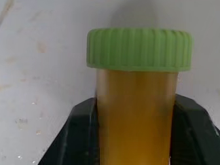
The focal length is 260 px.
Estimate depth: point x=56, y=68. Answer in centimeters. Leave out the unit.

10.7

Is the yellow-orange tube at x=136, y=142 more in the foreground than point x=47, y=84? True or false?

True.

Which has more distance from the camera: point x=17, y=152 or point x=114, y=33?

point x=17, y=152

